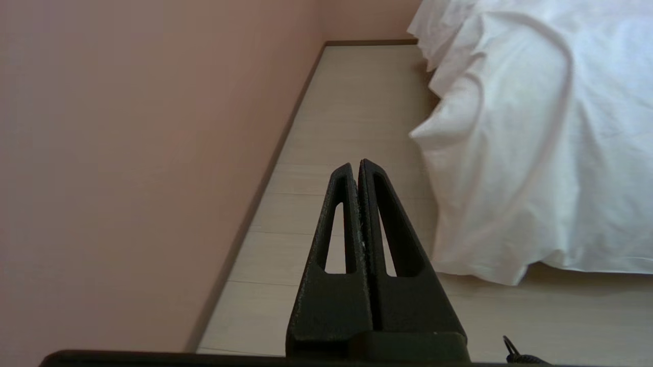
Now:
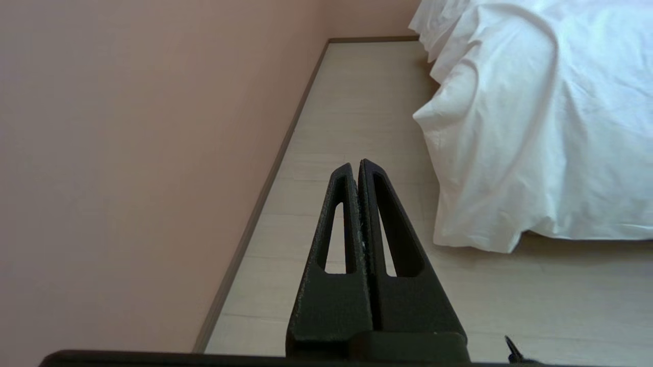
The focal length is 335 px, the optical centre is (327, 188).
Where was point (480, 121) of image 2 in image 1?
[485, 142]
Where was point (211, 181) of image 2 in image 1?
[189, 203]
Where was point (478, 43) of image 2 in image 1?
[483, 55]
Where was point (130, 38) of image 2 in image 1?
[85, 51]
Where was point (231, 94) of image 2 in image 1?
[214, 106]
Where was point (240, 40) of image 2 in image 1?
[224, 47]
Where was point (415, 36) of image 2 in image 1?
[413, 40]
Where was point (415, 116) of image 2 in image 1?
[413, 135]
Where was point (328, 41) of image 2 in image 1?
[325, 43]
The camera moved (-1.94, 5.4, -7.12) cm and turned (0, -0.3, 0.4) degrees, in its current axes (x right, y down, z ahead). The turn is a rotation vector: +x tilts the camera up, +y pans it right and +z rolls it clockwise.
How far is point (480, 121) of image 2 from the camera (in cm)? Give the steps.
Match in image 1: (485, 142)
Lens distortion: small
With the camera's turn undone = (485, 142) rotated by (0, 0.3, -0.4) degrees = (487, 141)
Parallax in y = 141 − 121 = 20 px
Pixels from centre = 141 − 188 = -47 px
Depth = (focal length × move down − pixels from centre × move ahead) ÷ parallax = (335 × 5.4 − (-47) × (-7.12)) ÷ 20 = (1809 − 334.64) ÷ 20 = 1474.36 ÷ 20 = 73.7 cm
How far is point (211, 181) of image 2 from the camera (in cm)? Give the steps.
Match in image 1: (189, 203)
Lens distortion: small
With the camera's turn undone = (189, 203) rotated by (0, 0.3, -0.4) degrees = (191, 204)
Parallax in y = 204 − 181 = 23 px
Pixels from centre = 204 − 188 = 16 px
Depth = (focal length × move down − pixels from centre × move ahead) ÷ parallax = (335 × 5.4 − 16 × (-7.12)) ÷ 23 = (1809 − (-113.92)) ÷ 23 = 1922.92 ÷ 23 = 83.6 cm
